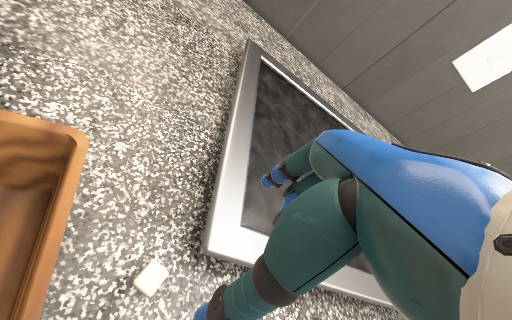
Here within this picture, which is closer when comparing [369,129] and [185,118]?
[185,118]

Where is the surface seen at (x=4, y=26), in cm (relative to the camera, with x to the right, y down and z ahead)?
(-36.9, -19.6, 34.0)

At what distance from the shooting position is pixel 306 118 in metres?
0.752

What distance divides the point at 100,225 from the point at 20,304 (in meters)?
0.133

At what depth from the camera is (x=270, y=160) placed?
524 millimetres

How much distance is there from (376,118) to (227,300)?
1.583 metres

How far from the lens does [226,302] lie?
0.346 ft

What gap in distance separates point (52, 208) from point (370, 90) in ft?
4.736

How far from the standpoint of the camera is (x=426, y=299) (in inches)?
2.02

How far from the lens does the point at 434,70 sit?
1.193m

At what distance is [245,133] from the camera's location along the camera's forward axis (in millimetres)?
482

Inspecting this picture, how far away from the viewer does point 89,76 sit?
0.386 m

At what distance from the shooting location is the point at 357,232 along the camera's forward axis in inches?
2.93

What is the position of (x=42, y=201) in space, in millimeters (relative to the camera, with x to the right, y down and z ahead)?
(-244, 47, 265)

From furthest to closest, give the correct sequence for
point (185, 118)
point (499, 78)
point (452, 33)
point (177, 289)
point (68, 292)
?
point (499, 78) → point (452, 33) → point (185, 118) → point (177, 289) → point (68, 292)

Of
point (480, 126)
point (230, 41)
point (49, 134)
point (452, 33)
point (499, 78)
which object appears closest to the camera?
point (49, 134)

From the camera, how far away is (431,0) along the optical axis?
967 millimetres

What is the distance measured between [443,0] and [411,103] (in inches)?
20.76

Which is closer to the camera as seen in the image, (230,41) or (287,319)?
(287,319)

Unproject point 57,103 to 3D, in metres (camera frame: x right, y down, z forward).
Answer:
(-0.286, -0.082, 0.334)

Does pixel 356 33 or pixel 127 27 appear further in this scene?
pixel 356 33

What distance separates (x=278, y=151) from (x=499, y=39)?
128.2 cm

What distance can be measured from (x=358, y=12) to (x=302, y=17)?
242mm
